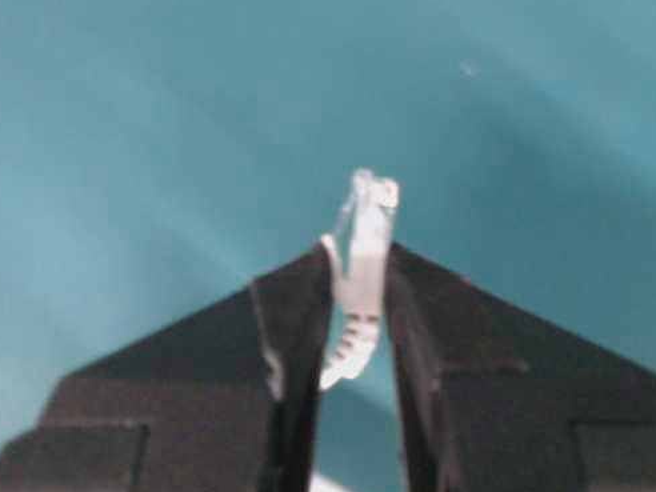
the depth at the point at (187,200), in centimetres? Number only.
24.2
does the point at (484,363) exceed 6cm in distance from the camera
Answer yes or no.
Yes
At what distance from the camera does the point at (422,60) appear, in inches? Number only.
10.3
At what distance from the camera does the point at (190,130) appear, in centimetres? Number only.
24.6
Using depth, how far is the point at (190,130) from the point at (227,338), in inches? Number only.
6.2
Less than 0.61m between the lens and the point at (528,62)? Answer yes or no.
Yes
